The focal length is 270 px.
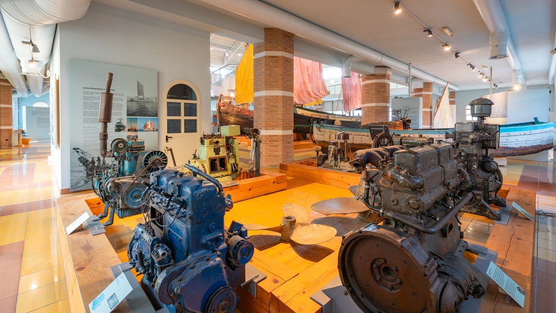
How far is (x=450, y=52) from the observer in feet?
34.2

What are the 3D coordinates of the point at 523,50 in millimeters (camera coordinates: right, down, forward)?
(9005, -3890, 10070)

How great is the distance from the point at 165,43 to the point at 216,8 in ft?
4.78

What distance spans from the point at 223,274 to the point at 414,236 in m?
1.22

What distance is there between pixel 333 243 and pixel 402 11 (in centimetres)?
613

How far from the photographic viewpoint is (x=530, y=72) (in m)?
14.4

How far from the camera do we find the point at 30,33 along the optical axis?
5.30 metres

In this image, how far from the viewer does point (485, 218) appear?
4.02m

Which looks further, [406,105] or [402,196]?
[406,105]

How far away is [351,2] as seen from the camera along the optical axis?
242 inches

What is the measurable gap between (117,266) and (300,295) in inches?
57.9

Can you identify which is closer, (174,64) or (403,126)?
(174,64)

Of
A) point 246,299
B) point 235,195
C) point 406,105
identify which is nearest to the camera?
point 246,299

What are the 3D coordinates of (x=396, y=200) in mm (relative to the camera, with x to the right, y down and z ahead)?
(767, 288, 1785)

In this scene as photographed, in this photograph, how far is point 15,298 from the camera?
238cm

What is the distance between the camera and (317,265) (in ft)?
7.57

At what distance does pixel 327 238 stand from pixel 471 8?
700 centimetres

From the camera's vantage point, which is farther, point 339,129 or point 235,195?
point 339,129

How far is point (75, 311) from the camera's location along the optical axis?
2.04 m

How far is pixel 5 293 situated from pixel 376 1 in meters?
7.47

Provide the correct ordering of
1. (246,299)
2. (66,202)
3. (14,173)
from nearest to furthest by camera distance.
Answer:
(246,299) < (66,202) < (14,173)

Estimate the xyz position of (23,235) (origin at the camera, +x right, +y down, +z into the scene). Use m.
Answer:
(-3.41, 1.05, 3.68)

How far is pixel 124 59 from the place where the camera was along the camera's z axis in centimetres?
591
